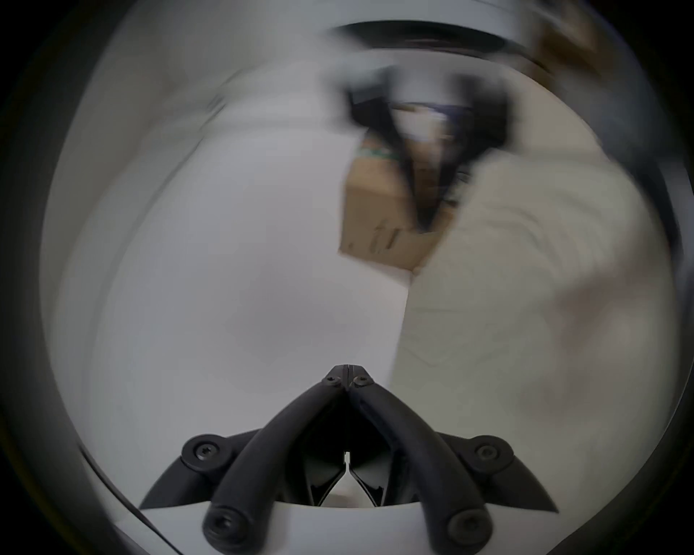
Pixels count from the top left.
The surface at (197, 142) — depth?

178.0 cm

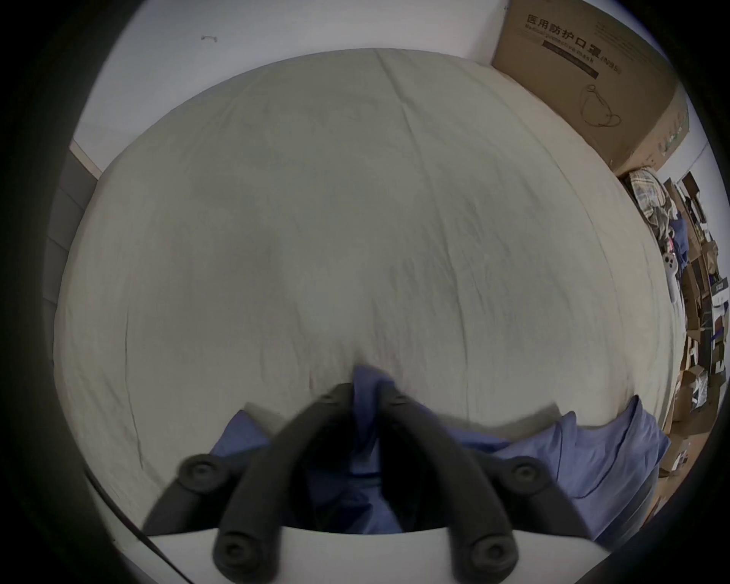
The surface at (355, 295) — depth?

11.9 cm

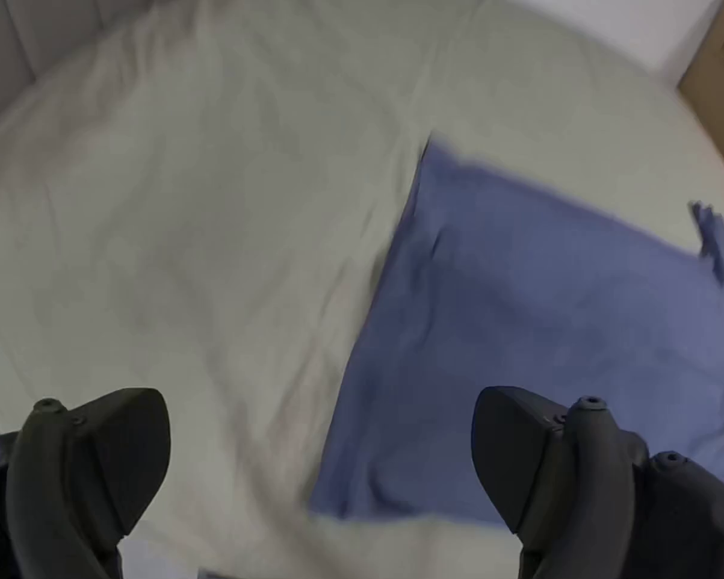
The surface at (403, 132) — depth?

32.0 cm

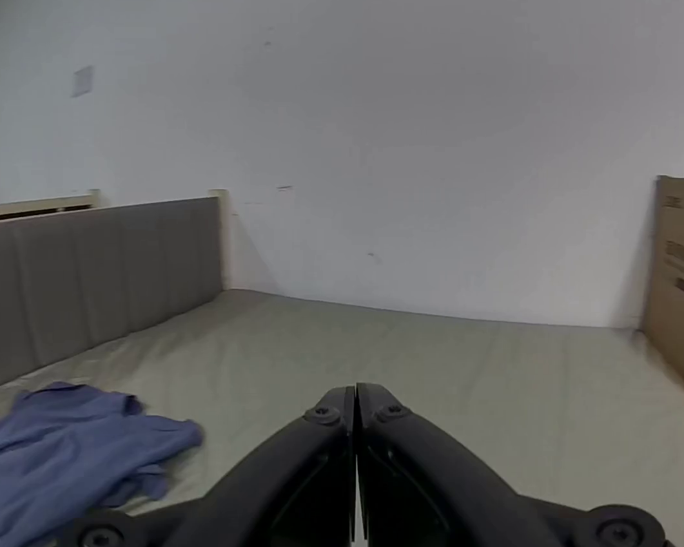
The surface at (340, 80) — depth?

109.4 cm

